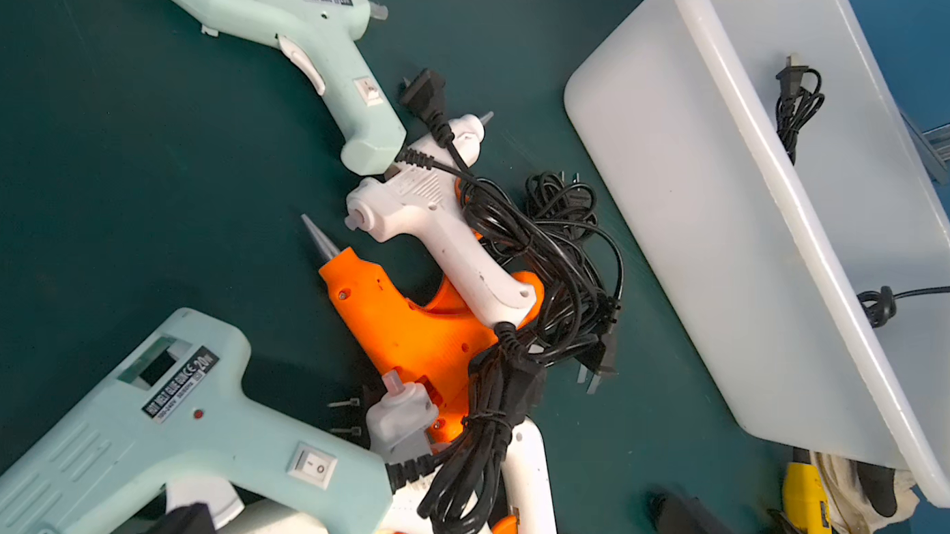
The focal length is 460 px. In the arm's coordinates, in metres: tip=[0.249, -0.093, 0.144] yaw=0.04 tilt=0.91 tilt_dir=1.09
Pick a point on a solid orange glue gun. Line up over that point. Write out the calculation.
Solid orange glue gun: at (424, 342)
Where the gripper would land: (316, 461)
Offset right in the picture ≈ 0.057 m
Offset up in the picture ≈ 0.043 m
Picture right, in the arm's axes = (cos(yaw), sin(yaw)) = (cos(0.04), sin(0.04)) = (0.999, 0.040)
Picture up, in the arm's axes = (-sin(yaw), cos(yaw)) = (-0.040, 0.999)
Move = offset right × picture right + offset up × picture up = 0.057 × (0.999, 0.040) + 0.043 × (-0.040, 0.999) = (0.055, 0.045) m
Goal = tip + move = (0.249, -0.093) + (0.055, 0.045) = (0.304, -0.048) m
Length of the move = √(0.055² + 0.045²) = 0.071 m
Lined up before moving (within 0.02 m)? 0.071 ≥ 0.02, so no
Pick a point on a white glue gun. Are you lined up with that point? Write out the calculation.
White glue gun: at (411, 202)
Where the gripper would land: (316, 461)
Offset right in the picture ≈ 0.045 m
Offset up in the picture ≈ 0.105 m
Picture right, in the arm's axes = (cos(yaw), sin(yaw)) = (cos(0.04), sin(0.04)) = (0.999, 0.040)
Picture up, in the arm's axes = (-sin(yaw), cos(yaw)) = (-0.040, 0.999)
Move = offset right × picture right + offset up × picture up = 0.045 × (0.999, 0.040) + 0.105 × (-0.040, 0.999) = (0.041, 0.107) m
Goal = tip + move = (0.249, -0.093) + (0.041, 0.107) = (0.290, 0.014) m
Length of the move = √(0.041² + 0.107²) = 0.115 m
Lined up (within 0.02 m)? 0.115 ≥ 0.02, so no
